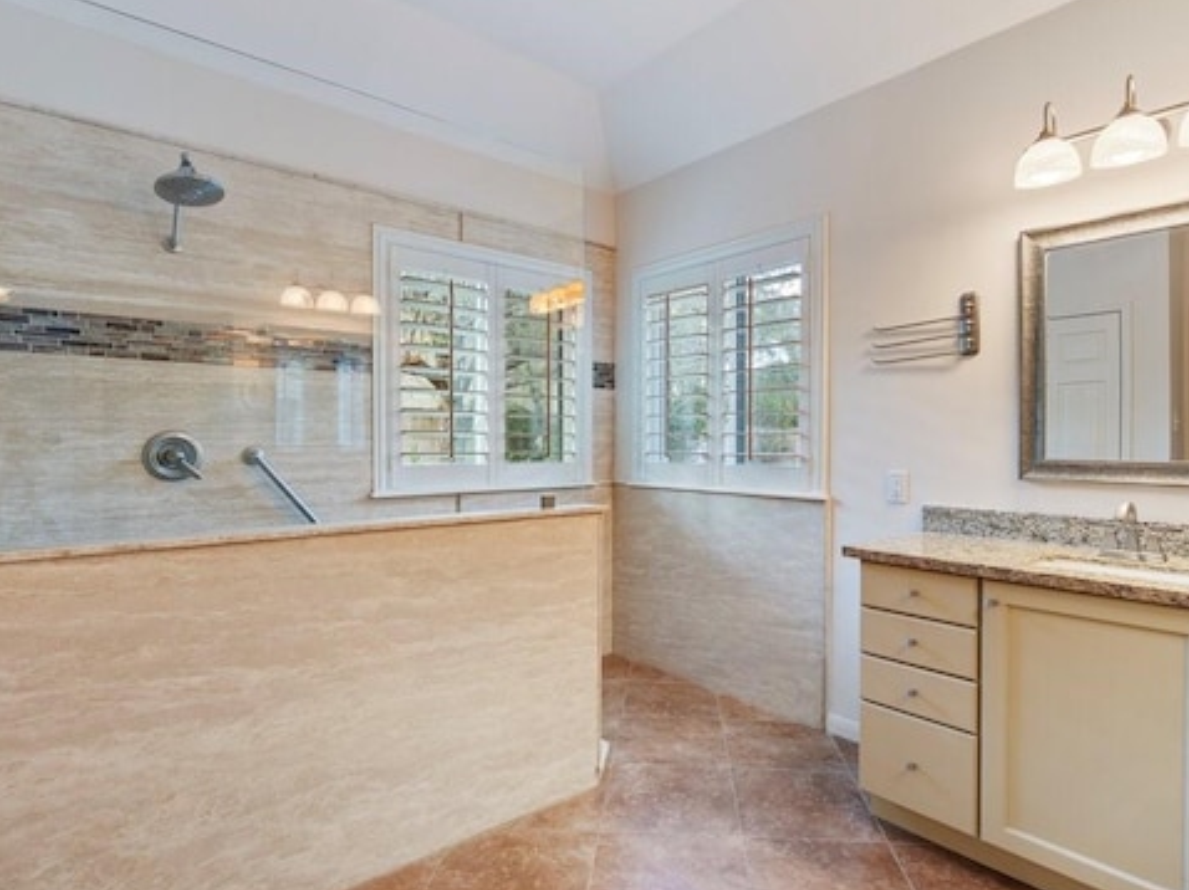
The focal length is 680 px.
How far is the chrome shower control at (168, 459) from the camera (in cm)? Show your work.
Edge pixels: (141, 456), (201, 456)
Real span ~ 21.2 cm
Apparent span = 201 - 141 = 60 px
Distance from the camera = focal length * real span / apparent span = 680 * 21.2 / 60 = 240.3 cm
